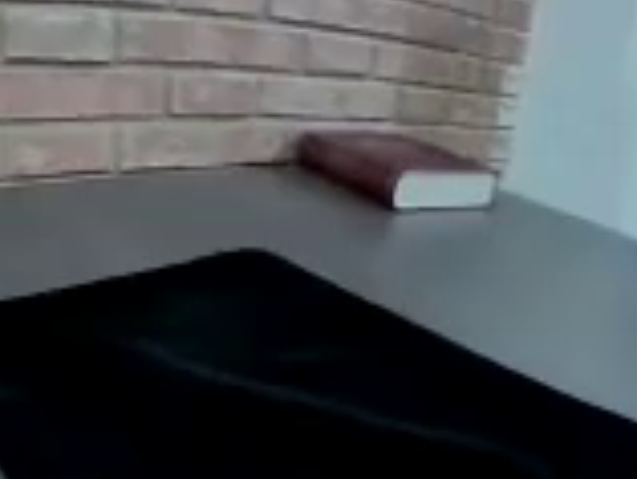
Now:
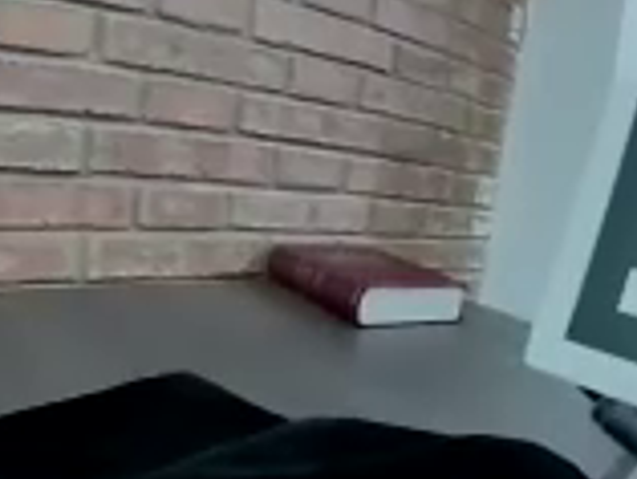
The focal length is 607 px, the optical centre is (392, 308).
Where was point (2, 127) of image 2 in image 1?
[32, 19]
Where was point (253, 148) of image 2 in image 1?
[283, 33]
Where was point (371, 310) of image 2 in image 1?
[405, 194]
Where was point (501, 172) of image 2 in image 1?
[527, 60]
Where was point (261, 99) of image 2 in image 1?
out of view
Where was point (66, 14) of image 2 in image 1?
out of view
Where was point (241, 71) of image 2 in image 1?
out of view
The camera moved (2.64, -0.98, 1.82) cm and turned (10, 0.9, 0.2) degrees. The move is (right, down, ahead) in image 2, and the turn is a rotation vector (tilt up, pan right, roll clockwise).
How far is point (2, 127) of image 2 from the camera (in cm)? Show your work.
Same point in image 1: (32, 19)
Lens distortion: too large to triangulate
Depth ≈ 52.9 cm
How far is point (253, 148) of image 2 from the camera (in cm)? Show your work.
Same point in image 1: (283, 33)
Lens distortion: too large to triangulate
Depth ≈ 73.4 cm
